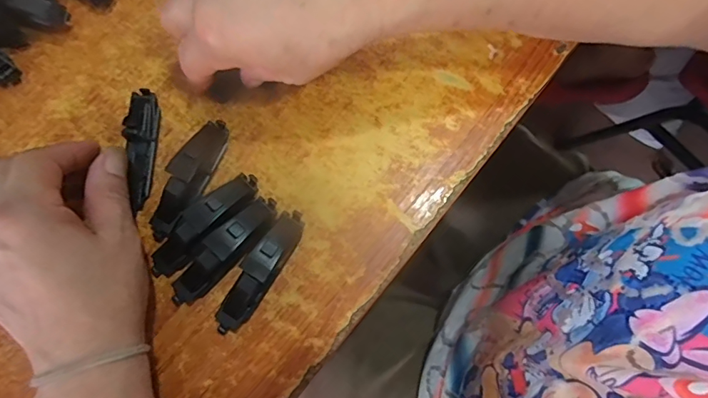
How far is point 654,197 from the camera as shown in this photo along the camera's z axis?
271 millimetres

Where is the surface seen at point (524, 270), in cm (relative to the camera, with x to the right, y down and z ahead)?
(13.1, 5.5, 35.7)

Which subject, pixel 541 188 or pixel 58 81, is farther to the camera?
pixel 541 188

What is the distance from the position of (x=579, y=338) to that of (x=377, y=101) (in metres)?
0.19

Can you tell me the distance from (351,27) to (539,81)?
159 millimetres

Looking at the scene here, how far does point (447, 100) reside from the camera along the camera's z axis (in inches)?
12.55

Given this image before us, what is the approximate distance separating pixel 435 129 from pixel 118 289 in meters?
0.21

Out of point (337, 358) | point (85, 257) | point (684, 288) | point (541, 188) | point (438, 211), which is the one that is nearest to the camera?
point (684, 288)

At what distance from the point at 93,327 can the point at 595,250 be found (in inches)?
10.76

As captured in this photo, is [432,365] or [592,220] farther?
[432,365]

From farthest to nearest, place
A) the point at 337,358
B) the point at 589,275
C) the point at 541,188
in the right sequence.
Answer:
the point at 541,188, the point at 337,358, the point at 589,275

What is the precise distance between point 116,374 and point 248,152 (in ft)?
0.50

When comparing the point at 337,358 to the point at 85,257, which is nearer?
the point at 85,257

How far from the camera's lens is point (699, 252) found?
0.20m

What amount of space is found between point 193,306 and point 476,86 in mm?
235

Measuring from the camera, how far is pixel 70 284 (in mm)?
222

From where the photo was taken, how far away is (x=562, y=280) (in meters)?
0.28

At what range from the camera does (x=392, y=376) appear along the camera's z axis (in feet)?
1.31

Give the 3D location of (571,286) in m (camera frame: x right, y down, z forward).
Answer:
(0.126, 0.051, 0.270)

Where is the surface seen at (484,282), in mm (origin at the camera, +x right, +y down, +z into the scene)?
(113, 72, 401)

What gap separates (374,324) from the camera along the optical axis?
414mm

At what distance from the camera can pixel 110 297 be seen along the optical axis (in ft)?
0.75

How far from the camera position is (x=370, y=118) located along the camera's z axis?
0.32 meters
